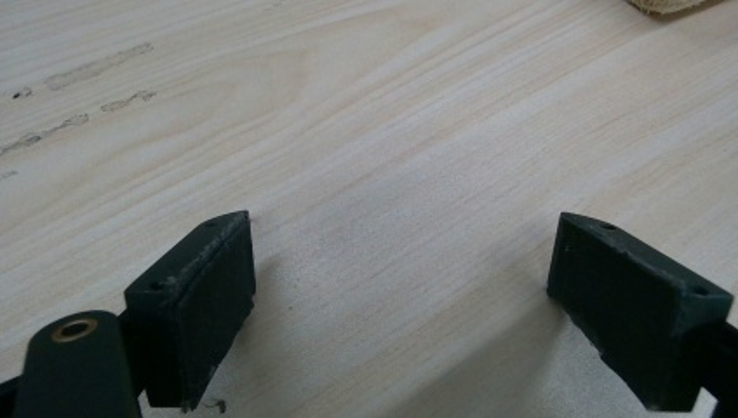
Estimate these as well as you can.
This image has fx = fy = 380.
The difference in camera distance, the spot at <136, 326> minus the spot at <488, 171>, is -0.067 meters.
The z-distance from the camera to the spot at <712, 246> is 0.116 meters.
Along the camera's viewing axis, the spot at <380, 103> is 0.142 meters out.
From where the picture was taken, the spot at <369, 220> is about 0.121 meters away.
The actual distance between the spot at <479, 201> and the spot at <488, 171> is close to 0.012 meters.
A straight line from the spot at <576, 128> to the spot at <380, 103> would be 0.072 meters long.
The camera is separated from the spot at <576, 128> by 0.136 meters.
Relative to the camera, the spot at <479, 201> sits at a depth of 0.124 meters.
